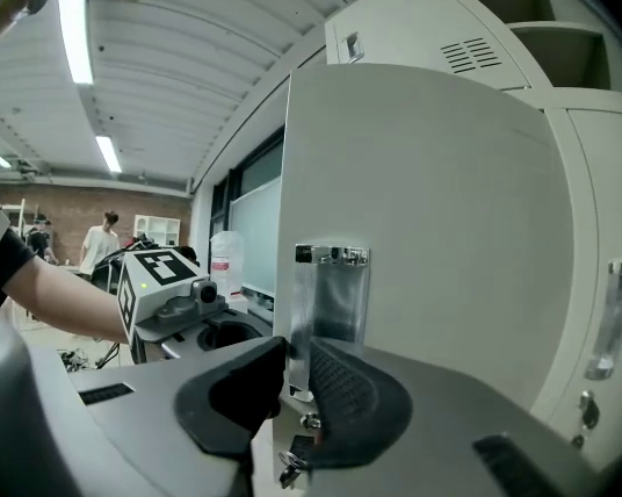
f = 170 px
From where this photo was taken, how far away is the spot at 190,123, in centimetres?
179.2 centimetres.

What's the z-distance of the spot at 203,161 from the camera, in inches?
110.1 inches.

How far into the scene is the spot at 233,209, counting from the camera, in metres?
2.587 metres.

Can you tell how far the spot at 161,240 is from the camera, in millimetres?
3268 millimetres.

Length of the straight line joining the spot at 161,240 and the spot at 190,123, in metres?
2.824 metres.

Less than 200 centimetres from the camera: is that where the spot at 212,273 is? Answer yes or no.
Yes.

